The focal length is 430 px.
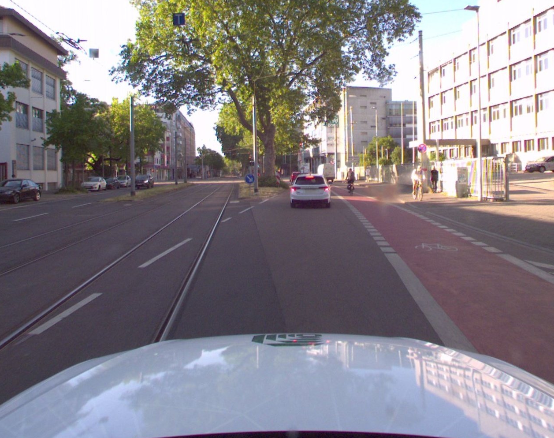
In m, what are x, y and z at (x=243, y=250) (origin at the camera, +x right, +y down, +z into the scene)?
(-0.67, 0.58, 8.57)

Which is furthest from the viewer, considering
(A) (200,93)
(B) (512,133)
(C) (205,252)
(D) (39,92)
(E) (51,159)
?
(B) (512,133)

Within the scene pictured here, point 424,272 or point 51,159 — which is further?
point 51,159

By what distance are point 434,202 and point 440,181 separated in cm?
786

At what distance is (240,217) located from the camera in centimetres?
1482

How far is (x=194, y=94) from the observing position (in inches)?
1509

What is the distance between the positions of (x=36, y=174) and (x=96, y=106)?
57.3 feet

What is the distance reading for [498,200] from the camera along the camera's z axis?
18429 millimetres

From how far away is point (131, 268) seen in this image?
7114mm

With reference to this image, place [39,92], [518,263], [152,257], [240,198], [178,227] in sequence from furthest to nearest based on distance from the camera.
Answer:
[39,92], [240,198], [178,227], [152,257], [518,263]

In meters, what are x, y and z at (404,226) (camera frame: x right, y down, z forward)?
(3.55, 0.17, 11.97)

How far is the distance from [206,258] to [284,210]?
379 inches

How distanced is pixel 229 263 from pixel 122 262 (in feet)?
6.50

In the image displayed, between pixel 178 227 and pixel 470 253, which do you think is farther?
pixel 178 227

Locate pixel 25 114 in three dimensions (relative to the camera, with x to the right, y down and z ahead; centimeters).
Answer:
(-2338, -961, 3906)

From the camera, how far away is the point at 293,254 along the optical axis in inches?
316

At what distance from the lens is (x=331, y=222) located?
13.2 metres

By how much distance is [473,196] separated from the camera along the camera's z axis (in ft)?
68.5

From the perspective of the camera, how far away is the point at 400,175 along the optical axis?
3983 centimetres

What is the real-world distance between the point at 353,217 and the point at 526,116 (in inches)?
1921

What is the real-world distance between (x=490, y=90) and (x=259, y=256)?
202 feet

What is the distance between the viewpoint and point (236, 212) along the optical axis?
1696 centimetres

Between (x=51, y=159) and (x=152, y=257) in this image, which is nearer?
(x=152, y=257)
